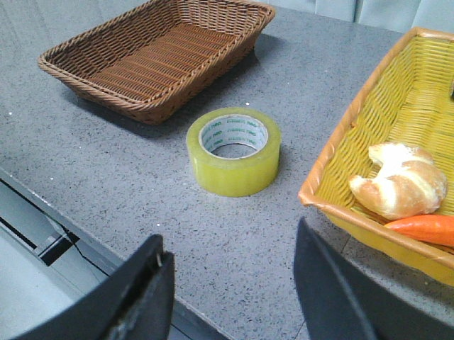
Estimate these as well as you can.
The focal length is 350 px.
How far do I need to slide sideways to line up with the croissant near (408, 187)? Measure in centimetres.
right 17
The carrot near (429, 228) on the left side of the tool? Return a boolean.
false
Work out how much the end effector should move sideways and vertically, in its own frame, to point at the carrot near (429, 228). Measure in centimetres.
right 18 / down 10
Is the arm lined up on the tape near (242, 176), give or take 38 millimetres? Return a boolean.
false
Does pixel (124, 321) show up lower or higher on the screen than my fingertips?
lower
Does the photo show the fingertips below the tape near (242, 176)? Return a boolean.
true
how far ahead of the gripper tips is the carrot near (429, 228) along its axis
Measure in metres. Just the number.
0.18
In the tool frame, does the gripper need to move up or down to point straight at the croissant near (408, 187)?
down
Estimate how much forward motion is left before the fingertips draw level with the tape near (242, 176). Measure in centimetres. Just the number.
25
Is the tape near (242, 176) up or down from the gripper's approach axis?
down
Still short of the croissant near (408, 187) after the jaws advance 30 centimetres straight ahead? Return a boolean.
false
